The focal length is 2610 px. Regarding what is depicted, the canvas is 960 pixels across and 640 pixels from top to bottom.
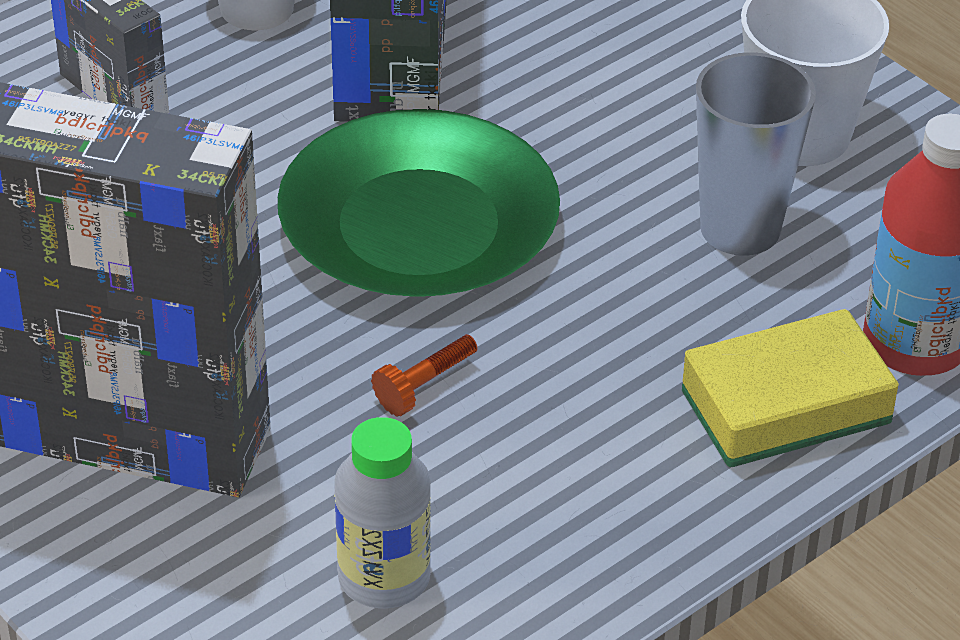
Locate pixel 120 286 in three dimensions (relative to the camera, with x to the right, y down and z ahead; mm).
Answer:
(-181, -17, 1313)

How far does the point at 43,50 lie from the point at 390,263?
305mm

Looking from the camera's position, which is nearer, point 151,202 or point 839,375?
point 151,202

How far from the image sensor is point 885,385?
1425mm

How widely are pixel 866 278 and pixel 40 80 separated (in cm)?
53.6

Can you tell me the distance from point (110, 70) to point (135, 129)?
1.064ft

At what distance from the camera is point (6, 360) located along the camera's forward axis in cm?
137.6

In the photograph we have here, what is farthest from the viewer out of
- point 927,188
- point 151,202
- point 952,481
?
point 952,481

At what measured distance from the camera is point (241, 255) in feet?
4.31

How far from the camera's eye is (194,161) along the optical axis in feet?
4.17

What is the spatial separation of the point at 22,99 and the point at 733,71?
434mm

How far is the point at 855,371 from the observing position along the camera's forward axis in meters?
1.43

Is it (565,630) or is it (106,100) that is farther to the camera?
(106,100)

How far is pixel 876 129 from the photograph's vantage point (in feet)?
5.35

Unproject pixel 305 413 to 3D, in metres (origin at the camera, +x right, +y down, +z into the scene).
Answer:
(-0.097, 0.052, 1.449)

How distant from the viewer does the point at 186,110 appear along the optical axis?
5.368 ft

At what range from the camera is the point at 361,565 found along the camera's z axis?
132.9cm
